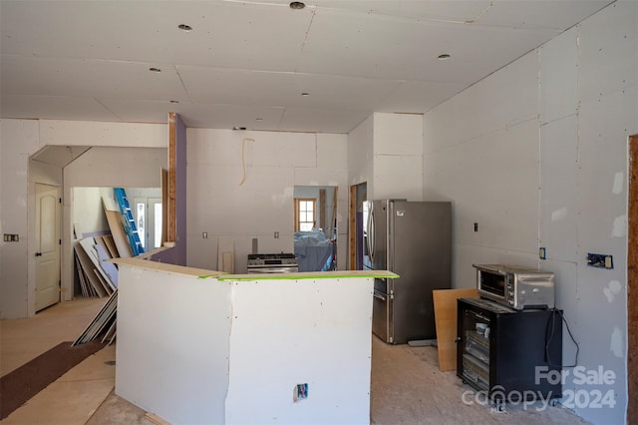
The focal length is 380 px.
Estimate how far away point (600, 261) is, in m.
2.637
